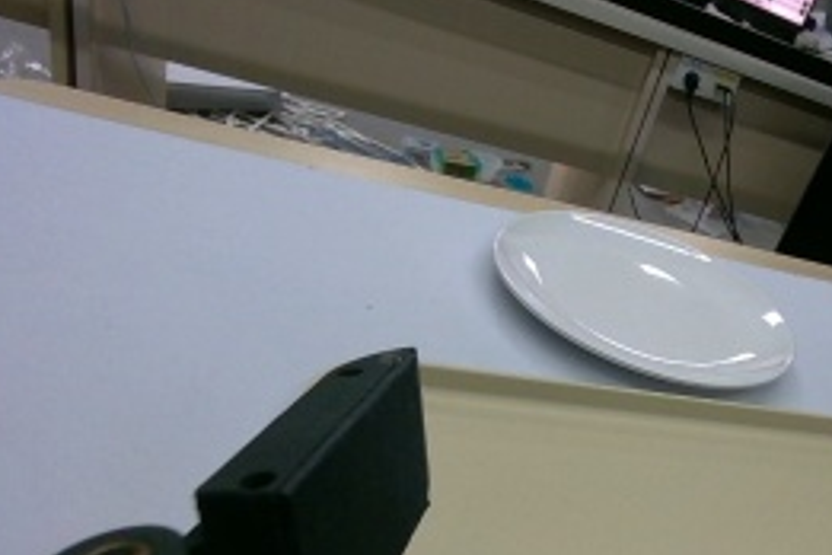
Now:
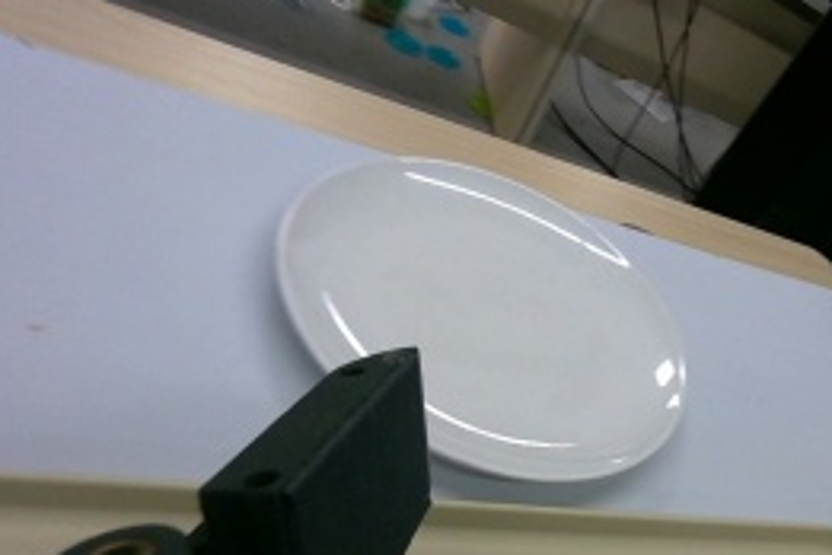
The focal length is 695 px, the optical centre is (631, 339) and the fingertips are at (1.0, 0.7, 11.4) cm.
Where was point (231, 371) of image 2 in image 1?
[484, 328]
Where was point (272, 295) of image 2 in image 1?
[498, 287]
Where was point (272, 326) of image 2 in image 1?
[502, 305]
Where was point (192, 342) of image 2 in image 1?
[456, 313]
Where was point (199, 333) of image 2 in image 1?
[459, 308]
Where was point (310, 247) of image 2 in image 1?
[514, 262]
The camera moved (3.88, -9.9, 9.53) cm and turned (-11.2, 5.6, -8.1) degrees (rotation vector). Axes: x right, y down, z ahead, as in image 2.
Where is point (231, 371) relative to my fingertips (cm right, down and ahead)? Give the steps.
In image 1: (484, 328)
Lens distortion: small
Without the rotation = (484, 328) rotated by (11.2, -5.6, 8.1) degrees = (420, 161)
Parallax in y = 161 − 371 = -210 px
Pixels from centre = 161 − 339 = -178 px
Depth = (focal length × move down − pixels from centre × move ahead) ÷ parallax = (695 × (-9.9) − (-178) × 9.53) ÷ (-210) = (-6880.5 − (-1696.34)) ÷ (-210) = -5184.16 ÷ (-210) = 24.7 cm
Right of the camera ≈ -14.4 cm
Down from the camera ≈ 1.2 cm
From the fingertips = (right, down, depth) − fingertips = (-14.4, 1.2, 24.7) − (1.0, 0.7, 11.4) = (-15.4, 0.5, 13.3) cm
Would the fingertips close on that exact spot? no
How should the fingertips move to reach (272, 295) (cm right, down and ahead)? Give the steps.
In image 1: (498, 287)
Lens distortion: small
Without the rotation = (498, 287) rotated by (11.2, -5.6, 8.1) degrees = (439, 119)
Parallax in y = 119 − 295 = -176 px
Pixels from centre = 119 − 339 = -220 px
Depth = (focal length × move down − pixels from centre × move ahead) ÷ parallax = (695 × (-9.9) − (-220) × 9.53) ÷ (-176) = (-6880.5 − (-2096.6)) ÷ (-176) = -4783.9 ÷ (-176) = 27.2 cm
Right of the camera ≈ -14.2 cm
Down from the camera ≈ -1.7 cm
From the fingertips = (right, down, depth) − fingertips = (-14.2, -1.7, 27.2) − (1.0, 0.7, 11.4) = (-15.2, -2.4, 15.8) cm
Would the fingertips close on that exact spot? no
